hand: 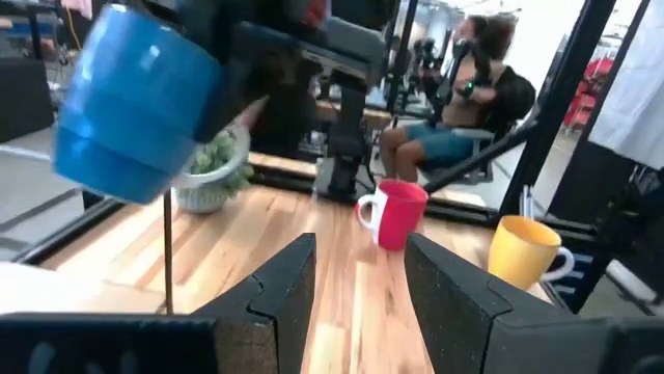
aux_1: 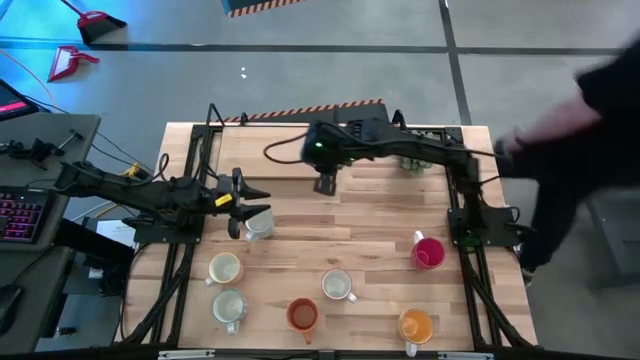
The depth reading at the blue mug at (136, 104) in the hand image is 18.6 centimetres.
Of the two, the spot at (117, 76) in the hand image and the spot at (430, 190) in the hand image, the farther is the spot at (430, 190) in the hand image.
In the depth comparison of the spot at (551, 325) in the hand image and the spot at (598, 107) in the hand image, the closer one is the spot at (551, 325) in the hand image.
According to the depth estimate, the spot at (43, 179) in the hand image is 224.2 centimetres from the camera.
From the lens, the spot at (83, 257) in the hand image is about 44.9 centimetres away.
